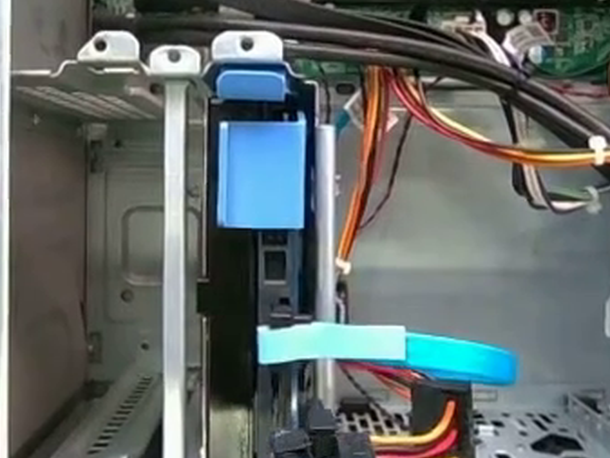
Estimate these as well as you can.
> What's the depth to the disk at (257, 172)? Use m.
0.174
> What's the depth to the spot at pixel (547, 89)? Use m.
0.251
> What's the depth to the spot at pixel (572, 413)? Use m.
0.322
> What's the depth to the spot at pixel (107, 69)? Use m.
0.186
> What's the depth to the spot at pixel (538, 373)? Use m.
0.339
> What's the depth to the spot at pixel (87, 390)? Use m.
0.312
